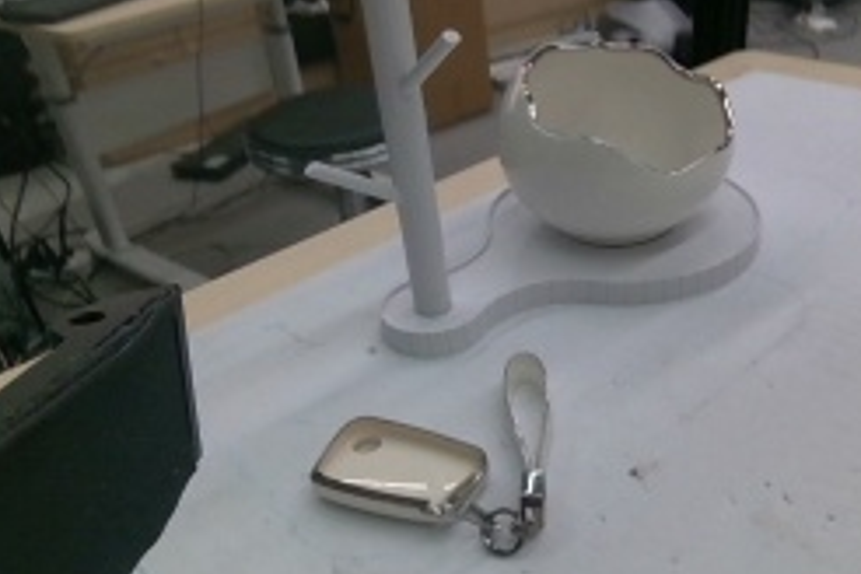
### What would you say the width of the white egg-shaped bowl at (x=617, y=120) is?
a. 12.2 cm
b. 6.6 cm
a. 12.2 cm

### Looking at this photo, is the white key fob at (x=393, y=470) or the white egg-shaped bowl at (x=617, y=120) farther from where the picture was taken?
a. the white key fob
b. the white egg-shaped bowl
b. the white egg-shaped bowl

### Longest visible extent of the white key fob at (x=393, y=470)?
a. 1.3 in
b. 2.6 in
b. 2.6 in

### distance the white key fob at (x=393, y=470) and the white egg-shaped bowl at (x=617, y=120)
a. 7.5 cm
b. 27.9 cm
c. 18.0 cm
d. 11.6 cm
b. 27.9 cm

